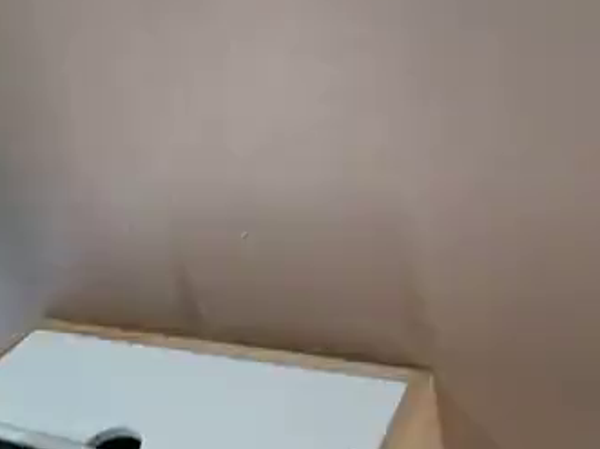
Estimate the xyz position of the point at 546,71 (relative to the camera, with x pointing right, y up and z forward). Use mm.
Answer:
(113, 70, 324)

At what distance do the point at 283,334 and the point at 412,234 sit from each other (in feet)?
0.426

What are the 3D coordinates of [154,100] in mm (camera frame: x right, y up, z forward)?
(-89, 76, 428)

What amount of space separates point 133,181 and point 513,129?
25.0 cm

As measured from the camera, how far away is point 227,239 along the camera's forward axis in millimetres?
458

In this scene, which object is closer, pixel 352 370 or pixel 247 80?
pixel 247 80

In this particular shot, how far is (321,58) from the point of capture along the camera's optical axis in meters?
0.368

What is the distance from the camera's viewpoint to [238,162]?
0.424 meters

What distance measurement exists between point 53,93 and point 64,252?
13.3 centimetres

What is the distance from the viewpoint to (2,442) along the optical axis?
1.342ft

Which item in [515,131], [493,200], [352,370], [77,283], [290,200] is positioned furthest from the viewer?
[77,283]

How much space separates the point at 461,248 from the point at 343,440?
0.127 meters

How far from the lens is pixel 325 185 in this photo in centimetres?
40.5

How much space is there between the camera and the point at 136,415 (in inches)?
17.79

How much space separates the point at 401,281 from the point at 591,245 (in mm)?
109

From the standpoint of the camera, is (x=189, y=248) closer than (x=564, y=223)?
No

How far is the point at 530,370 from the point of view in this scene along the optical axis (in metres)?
0.407

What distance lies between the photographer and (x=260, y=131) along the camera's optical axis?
0.406 m

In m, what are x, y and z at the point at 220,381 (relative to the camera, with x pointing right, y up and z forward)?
(-0.053, -0.105, 0.467)

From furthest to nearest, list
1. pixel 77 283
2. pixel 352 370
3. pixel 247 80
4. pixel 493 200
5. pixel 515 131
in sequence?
pixel 77 283 → pixel 352 370 → pixel 247 80 → pixel 493 200 → pixel 515 131

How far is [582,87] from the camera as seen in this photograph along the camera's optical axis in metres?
0.321

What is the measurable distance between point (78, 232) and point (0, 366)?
0.124m

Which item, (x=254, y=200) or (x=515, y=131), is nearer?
(x=515, y=131)
